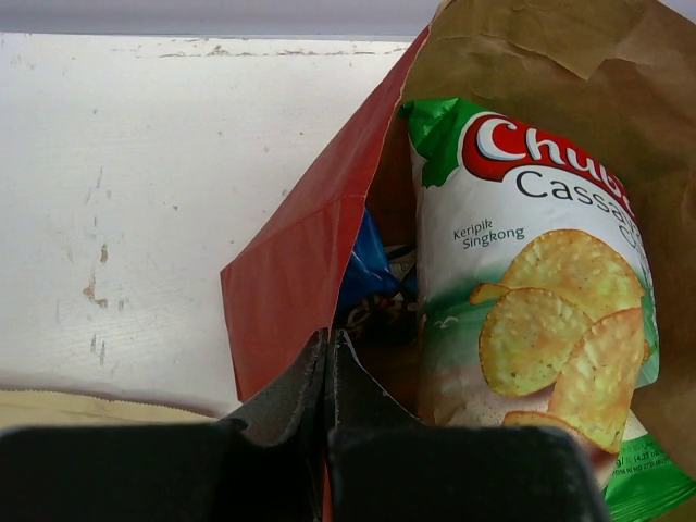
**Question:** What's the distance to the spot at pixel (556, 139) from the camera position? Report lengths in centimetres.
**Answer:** Roughly 23.3 cm

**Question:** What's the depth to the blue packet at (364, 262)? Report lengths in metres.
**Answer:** Roughly 0.250 m

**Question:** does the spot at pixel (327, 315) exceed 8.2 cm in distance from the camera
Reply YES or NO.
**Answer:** YES

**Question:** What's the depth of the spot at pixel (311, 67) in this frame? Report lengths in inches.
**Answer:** Roughly 16.6 in

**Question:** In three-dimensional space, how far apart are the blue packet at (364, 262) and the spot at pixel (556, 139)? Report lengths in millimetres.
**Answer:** Roughly 127 mm

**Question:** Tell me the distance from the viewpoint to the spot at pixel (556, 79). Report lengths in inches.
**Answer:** Roughly 9.6 in

